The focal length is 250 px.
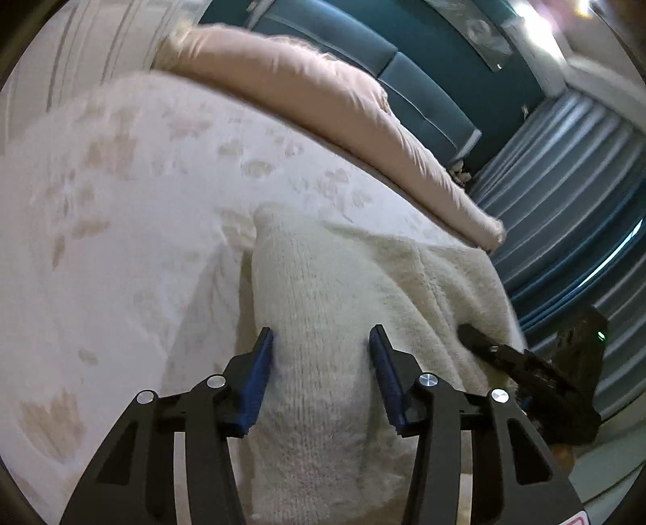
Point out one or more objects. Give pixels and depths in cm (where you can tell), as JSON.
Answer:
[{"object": "teal headboard", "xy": [424, 81], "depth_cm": 124.6}, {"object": "bed", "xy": [121, 242], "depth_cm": 17.7}, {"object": "cream knitted garment", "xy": [323, 307]}, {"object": "pink rolled duvet", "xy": [323, 101], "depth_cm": 58.2}]

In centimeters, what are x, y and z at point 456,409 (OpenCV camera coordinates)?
(3.9, 4.1, 5.9)

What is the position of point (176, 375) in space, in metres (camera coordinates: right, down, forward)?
(-0.113, 0.080, 0.154)

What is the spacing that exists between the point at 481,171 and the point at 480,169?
25mm

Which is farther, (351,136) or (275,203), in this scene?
(351,136)

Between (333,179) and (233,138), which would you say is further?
(333,179)

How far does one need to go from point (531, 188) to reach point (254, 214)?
6.283 ft

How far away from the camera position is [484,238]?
42.30 inches

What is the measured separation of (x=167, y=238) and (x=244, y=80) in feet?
1.849

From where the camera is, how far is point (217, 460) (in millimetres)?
43

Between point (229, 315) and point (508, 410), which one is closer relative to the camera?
point (508, 410)

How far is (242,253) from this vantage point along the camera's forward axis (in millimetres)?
265

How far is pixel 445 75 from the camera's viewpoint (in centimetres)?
122.4

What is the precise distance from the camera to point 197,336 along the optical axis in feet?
0.603

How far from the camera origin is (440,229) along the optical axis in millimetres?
849

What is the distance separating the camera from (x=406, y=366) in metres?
0.088

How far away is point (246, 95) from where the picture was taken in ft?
1.763

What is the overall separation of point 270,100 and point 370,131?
1.012 feet
